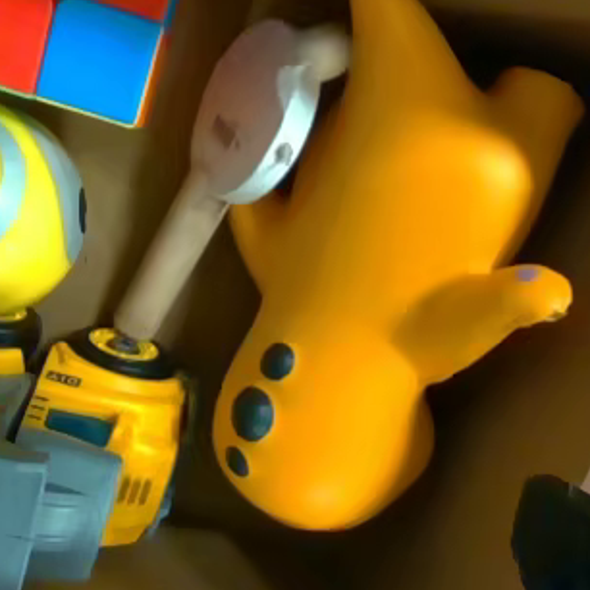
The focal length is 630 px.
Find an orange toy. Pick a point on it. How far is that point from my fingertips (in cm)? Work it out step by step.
Where the fingertips would meet: pixel (218, 512), depth ~ 9.5 cm
Orange toy: pixel (373, 251), depth ~ 15.2 cm
Ahead = object depth - fingertip depth = 15.2 - 9.5 = 5.7 cm
Right of the fingertips ~ 3.7 cm
Down from the fingertips ~ -4.3 cm
Total distance = sqrt(ahead**2 + right**2 + down**2) = sqrt(5.7**2 + 3.7**2 + (-4.3)**2) = 8.0 cm
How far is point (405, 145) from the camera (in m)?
0.146
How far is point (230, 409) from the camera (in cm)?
16.9
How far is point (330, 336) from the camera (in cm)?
15.6
